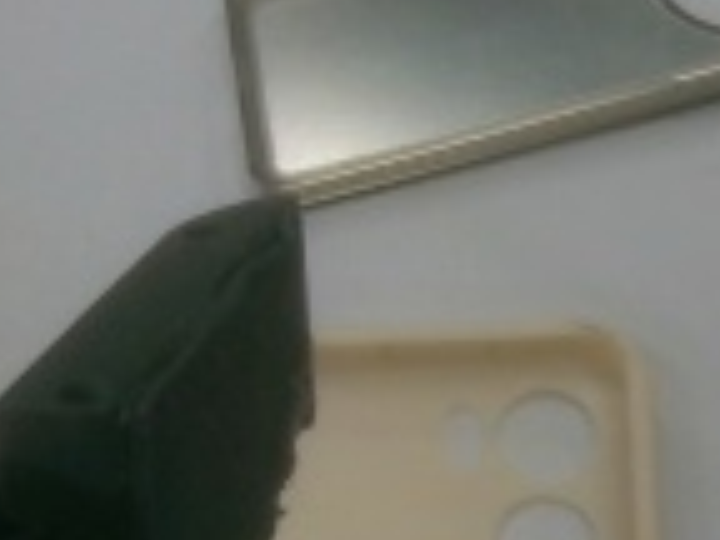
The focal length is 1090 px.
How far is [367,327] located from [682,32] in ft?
0.34

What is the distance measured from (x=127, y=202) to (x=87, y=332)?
0.18 meters

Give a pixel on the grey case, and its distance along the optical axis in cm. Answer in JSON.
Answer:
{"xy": [522, 42], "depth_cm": 25.7}

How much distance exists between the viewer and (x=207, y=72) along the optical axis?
27.3cm

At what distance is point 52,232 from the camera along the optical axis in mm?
255

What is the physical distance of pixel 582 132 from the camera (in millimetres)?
238

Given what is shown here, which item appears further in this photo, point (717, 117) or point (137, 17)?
point (137, 17)

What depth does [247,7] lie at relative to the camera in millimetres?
283

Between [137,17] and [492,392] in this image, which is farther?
[137,17]

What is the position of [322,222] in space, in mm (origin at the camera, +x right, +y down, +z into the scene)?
(-7, -10, 240)

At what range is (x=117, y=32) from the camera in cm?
28.7

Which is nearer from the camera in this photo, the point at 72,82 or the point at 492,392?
the point at 492,392

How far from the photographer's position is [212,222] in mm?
96

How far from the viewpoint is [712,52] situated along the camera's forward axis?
0.24 m

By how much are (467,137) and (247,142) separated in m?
0.05

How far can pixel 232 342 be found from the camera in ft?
0.27

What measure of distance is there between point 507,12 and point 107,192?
0.10 m

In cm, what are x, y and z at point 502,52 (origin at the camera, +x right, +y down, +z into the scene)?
(3.4, -5.2, 25.6)
